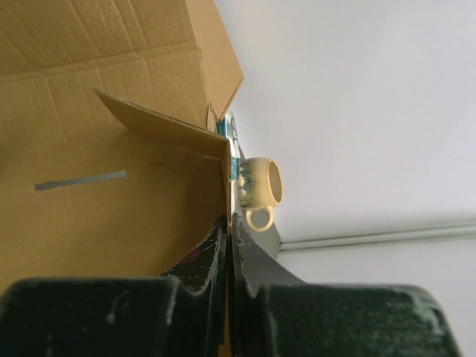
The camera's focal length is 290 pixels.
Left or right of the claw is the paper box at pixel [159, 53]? Going by the photo, left.
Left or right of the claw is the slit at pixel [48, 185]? Going by the photo, left.
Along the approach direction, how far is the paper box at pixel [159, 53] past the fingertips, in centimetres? Still 7 centimetres.
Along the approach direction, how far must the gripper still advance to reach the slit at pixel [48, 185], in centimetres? Around 4 centimetres to go.
